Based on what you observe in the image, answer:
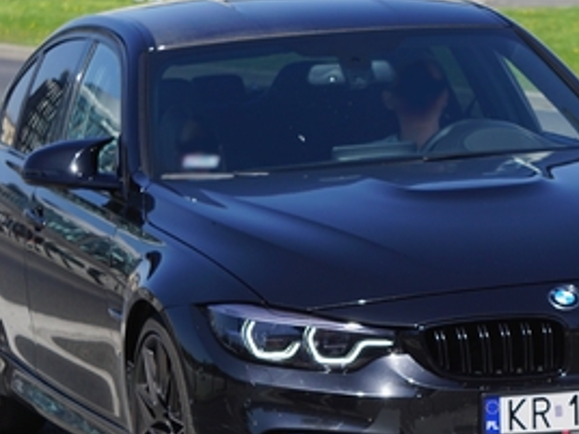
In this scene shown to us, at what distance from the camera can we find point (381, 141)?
754 cm

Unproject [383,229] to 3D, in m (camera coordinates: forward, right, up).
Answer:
(6.55, 0.24, -0.03)

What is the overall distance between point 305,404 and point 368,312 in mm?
276

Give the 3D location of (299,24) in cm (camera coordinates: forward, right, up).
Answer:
(791, 3, 59)

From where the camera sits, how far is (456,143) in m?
7.56

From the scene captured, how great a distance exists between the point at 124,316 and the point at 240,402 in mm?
734

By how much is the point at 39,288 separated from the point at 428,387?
2.01m

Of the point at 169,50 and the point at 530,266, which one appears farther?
the point at 169,50

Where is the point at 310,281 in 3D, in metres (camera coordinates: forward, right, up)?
(6.33, 0.05, -0.16)

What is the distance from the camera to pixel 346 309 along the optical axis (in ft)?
20.5

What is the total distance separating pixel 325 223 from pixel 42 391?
5.36 ft

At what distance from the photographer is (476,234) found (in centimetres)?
650

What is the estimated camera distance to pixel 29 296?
7.99 m

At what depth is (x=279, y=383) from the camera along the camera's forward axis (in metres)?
6.24

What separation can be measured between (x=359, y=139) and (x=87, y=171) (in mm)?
809

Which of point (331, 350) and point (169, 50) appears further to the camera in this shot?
point (169, 50)

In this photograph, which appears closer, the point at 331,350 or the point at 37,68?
the point at 331,350

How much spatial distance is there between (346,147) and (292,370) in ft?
4.57

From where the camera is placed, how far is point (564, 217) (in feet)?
21.8

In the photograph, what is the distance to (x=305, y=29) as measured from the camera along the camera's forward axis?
7.87 meters

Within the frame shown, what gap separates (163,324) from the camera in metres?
6.61
